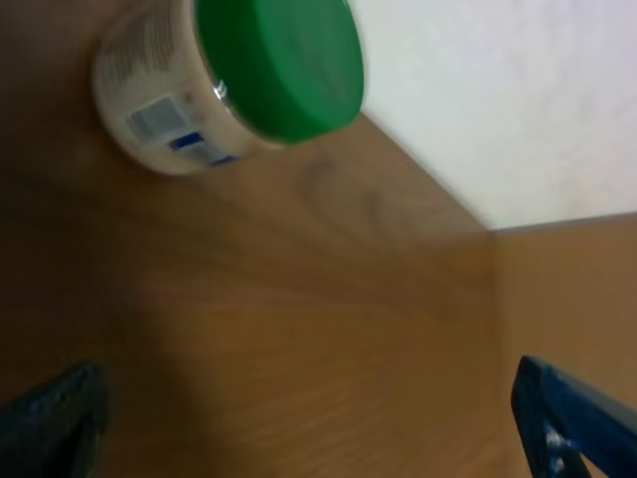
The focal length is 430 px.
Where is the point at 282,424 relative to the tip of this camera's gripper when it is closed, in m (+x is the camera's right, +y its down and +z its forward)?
(-0.017, 0.066, 0.138)

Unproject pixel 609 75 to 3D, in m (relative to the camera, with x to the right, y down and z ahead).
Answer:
(0.214, -0.121, 0.321)

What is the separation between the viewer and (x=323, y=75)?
140 mm

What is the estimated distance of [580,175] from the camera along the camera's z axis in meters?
0.50

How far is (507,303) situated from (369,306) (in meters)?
0.45

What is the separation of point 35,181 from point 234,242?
9.6 centimetres

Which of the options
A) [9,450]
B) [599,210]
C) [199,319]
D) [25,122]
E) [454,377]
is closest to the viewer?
[9,450]

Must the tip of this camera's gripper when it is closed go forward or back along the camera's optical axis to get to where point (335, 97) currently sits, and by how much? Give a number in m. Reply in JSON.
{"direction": "forward", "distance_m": 0.050}

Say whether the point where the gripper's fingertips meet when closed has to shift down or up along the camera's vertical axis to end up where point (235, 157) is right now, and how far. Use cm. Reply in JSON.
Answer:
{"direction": "up", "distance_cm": 6.5}

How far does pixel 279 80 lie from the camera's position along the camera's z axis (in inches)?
4.97

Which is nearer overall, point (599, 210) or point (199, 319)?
point (199, 319)

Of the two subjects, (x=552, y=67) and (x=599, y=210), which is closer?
(x=552, y=67)

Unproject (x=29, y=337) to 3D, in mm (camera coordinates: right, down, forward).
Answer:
(-94, 32, 136)

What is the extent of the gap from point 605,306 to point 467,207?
0.819ft

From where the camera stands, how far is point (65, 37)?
158mm

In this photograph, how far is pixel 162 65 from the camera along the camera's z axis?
0.14 meters

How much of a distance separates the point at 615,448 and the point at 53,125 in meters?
0.18

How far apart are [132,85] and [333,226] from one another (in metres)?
0.18

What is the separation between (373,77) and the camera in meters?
0.33

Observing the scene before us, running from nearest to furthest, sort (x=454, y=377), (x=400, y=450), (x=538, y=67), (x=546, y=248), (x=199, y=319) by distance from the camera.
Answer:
(x=199, y=319)
(x=538, y=67)
(x=400, y=450)
(x=454, y=377)
(x=546, y=248)

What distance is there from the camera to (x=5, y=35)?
0.14m

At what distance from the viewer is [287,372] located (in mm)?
243

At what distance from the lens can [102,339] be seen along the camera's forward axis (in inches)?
6.16

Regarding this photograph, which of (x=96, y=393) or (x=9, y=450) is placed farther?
(x=96, y=393)

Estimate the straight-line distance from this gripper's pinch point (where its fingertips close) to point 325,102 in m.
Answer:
0.09

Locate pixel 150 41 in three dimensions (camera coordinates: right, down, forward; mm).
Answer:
(-54, -63, 136)

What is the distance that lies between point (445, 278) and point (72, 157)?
41.1cm
